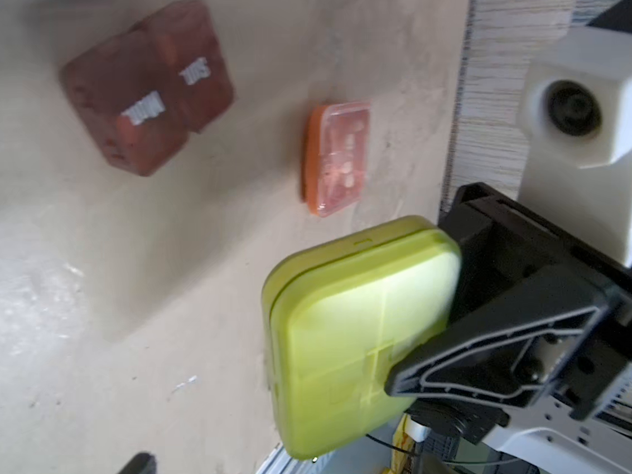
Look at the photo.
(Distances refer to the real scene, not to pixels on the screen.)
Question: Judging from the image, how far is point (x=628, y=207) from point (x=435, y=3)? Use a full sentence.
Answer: The 3D distance between point (x=628, y=207) and point (x=435, y=3) comes to 28.7 cm.

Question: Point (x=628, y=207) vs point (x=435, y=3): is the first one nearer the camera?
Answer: yes

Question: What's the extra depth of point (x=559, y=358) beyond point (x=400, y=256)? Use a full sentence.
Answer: From the viewpoint, point (x=559, y=358) is farther than point (x=400, y=256) by approximately 2.9 cm.

